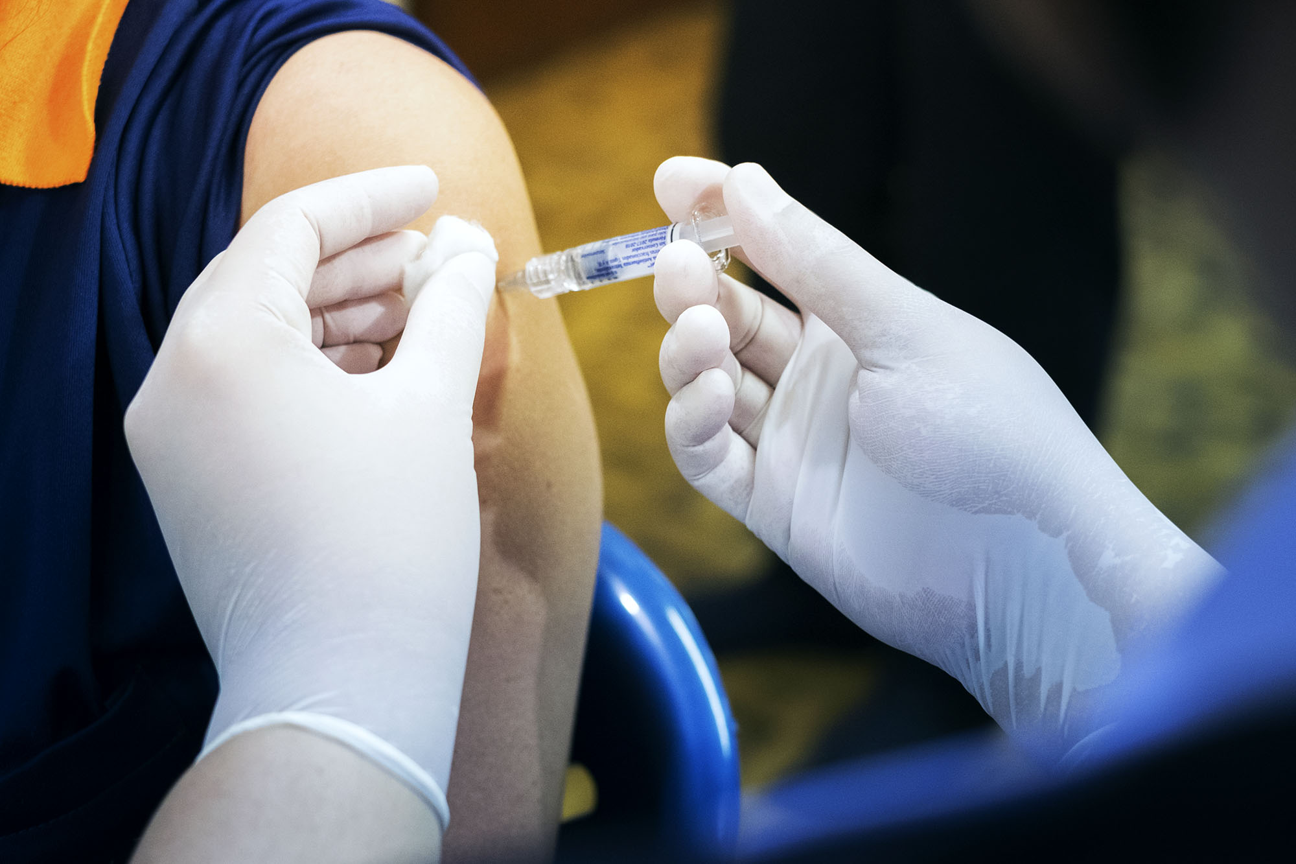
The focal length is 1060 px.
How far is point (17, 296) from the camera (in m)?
0.357
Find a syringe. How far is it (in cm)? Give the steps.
Pixel: (621, 256)
Edge pixels: (499, 287), (732, 227)
Size in pixels = √((732 - 499)² + (287 - 227)²) = 241 px
True size ≈ 8.1 cm
Distance from the camera = focal length × true size / size in pixels = 1060 × 8.1 / 241 = 35.6 cm
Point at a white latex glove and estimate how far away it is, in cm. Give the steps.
Pixel: (328, 478)
Edge pixels: (312, 187), (343, 742)
Size in pixels = √((343 - 312)² + (742 - 187)²) = 556 px
True size ≈ 15.5 cm
Distance from the camera = focal length × true size / size in pixels = 1060 × 15.5 / 556 = 29.6 cm
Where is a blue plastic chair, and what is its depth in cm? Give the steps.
Pixel: (652, 723)
Edge pixels: (618, 531), (665, 857)
Size in pixels = √((665 - 618)² + (857 - 531)²) = 329 px
True size ≈ 13.1 cm
Distance from the camera = focal length × true size / size in pixels = 1060 × 13.1 / 329 = 42.2 cm
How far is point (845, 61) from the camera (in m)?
0.553
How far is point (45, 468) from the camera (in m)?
0.338
